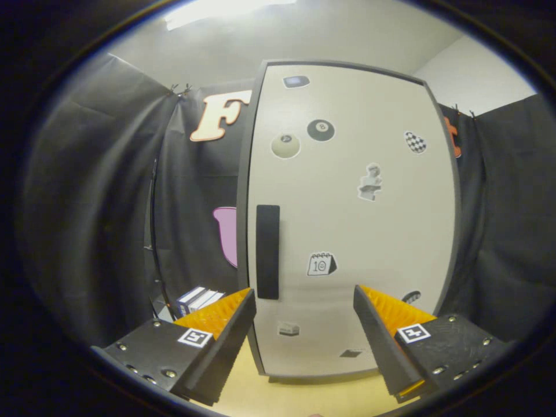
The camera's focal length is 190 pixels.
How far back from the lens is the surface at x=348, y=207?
The surface at x=348, y=207 sits about 9.4 in away.
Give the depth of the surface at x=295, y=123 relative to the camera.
The depth is 10.0 in.
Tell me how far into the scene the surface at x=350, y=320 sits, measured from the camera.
Somewhere near 9.4 in.
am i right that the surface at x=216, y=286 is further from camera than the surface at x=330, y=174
yep
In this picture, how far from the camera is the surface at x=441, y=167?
Estimated at 8.4 in.
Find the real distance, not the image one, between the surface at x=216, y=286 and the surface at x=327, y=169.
Looks like 28.8 in.
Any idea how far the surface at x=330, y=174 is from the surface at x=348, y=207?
About 2.2 in, straight-line.
